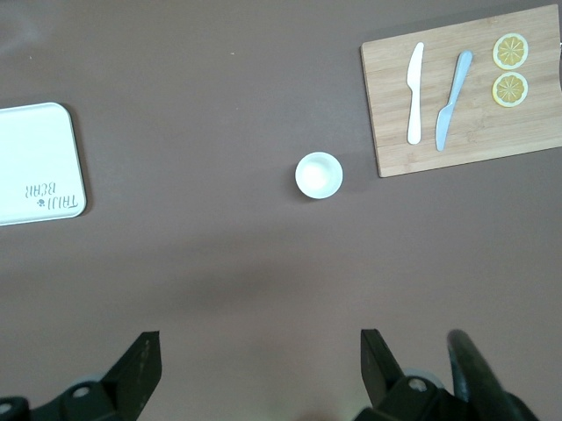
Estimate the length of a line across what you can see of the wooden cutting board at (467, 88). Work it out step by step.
Actual size ≈ 24.0 cm
Edges: (457, 25), (480, 159)
Size in pixels = √((480 − 457)² + (159 − 25)²) = 136 px
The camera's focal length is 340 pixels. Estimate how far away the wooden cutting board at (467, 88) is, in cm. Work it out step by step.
Distance = focal length × actual size ÷ size in pixels = 340 × 24.0 ÷ 136 = 60.0 cm
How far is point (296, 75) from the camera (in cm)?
61.8
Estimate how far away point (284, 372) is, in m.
0.691
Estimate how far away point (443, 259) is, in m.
0.647
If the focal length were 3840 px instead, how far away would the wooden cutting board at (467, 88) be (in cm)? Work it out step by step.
Distance = focal length × actual size ÷ size in pixels = 3840 × 24.0 ÷ 136 = 677.6 cm
